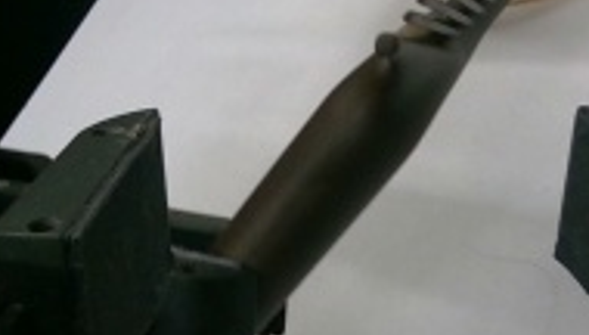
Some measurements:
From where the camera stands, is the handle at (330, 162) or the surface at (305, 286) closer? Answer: The handle at (330, 162)
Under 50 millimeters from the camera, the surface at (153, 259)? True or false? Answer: False
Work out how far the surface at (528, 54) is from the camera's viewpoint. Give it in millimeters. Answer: ~227 millimeters
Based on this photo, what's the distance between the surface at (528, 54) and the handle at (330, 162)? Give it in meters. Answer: ~0.140 meters
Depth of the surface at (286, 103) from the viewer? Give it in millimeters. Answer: ~301 millimeters
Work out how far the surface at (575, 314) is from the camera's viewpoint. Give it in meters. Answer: ~0.169 meters
